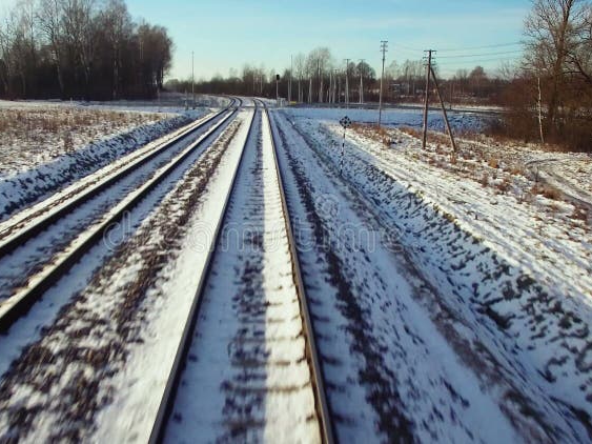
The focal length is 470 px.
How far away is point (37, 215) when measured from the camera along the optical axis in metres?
8.95

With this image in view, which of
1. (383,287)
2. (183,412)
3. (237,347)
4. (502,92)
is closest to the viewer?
(183,412)

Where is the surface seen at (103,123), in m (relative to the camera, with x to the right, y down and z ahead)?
(-11.78, -6.01, 27.71)

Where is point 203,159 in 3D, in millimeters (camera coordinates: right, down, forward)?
(-3510, -2361, 17380)

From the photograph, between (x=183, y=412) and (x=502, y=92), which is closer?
(x=183, y=412)

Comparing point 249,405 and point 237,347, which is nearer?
point 249,405

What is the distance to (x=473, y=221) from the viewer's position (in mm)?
10682

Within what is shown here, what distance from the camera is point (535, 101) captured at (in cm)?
3458

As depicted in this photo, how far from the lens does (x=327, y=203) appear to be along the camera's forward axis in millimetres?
11825

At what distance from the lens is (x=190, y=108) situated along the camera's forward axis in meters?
56.4

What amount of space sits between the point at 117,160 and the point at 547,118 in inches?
1178

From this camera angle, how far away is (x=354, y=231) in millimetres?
9662

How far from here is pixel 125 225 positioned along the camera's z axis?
343 inches

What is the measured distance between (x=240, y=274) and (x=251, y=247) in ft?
3.90

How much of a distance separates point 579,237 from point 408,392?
716 centimetres

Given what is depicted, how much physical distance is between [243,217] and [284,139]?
1752 centimetres

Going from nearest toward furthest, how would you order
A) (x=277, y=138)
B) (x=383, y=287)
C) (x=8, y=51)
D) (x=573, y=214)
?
1. (x=383, y=287)
2. (x=573, y=214)
3. (x=277, y=138)
4. (x=8, y=51)

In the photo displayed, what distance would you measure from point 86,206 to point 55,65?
77.9 meters

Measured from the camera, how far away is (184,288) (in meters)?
6.07

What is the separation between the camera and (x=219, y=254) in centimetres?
744

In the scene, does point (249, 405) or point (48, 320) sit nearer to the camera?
point (249, 405)

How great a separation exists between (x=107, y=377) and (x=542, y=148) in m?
33.1

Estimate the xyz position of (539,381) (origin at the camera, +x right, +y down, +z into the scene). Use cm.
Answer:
(284, 186, 568)
